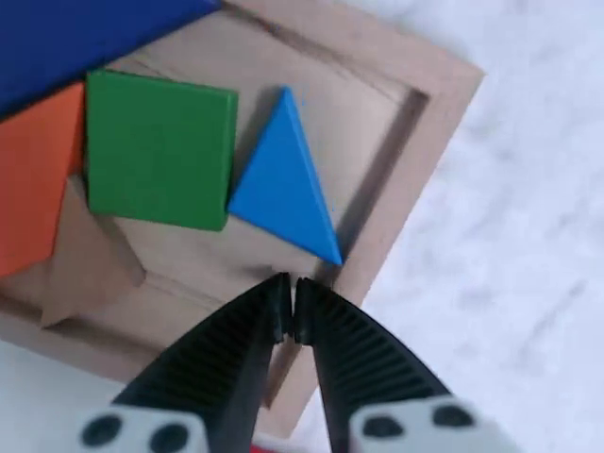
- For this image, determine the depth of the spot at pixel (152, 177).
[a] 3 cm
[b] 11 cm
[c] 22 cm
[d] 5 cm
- b
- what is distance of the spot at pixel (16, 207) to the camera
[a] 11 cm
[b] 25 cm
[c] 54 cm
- a
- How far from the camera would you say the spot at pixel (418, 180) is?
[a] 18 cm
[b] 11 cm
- b
